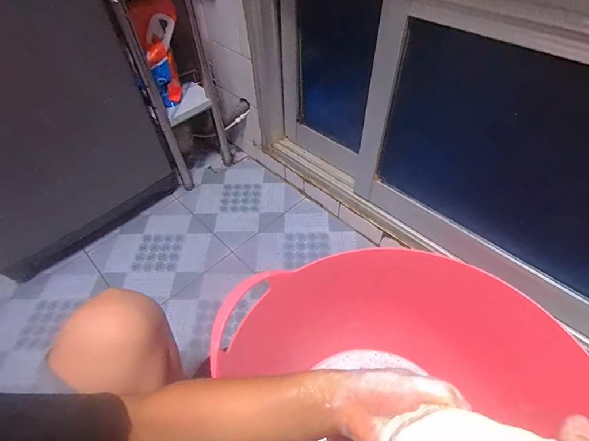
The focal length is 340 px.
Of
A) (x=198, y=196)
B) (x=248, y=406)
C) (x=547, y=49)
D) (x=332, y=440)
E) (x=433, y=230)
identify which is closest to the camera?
(x=248, y=406)

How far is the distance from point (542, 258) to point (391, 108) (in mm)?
433

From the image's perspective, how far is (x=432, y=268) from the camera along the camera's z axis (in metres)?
0.520

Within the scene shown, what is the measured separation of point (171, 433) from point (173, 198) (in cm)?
84.1

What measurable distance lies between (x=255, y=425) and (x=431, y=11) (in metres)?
0.646

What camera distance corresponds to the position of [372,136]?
768mm

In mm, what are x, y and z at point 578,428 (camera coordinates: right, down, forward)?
(216, 159, 257)

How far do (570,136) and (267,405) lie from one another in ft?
2.248

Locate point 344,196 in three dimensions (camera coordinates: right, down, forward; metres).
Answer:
(0.142, -0.069, 0.952)

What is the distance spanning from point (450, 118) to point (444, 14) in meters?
0.189

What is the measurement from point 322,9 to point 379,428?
0.799 metres

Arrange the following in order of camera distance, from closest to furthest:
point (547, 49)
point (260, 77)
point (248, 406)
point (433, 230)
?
point (248, 406) < point (547, 49) < point (433, 230) < point (260, 77)

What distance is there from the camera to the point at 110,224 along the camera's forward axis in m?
1.004

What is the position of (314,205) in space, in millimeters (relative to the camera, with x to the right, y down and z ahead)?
(63, -45, 1041)

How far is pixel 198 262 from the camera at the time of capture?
0.926 metres

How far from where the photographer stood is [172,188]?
1.065 metres

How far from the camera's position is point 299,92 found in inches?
37.94

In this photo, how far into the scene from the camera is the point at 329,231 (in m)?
0.976

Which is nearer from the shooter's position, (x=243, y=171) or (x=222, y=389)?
(x=222, y=389)

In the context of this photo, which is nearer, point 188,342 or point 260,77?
point 188,342

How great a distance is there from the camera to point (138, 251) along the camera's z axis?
950 millimetres

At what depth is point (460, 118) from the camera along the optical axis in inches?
26.20

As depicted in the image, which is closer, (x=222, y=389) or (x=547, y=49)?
(x=222, y=389)
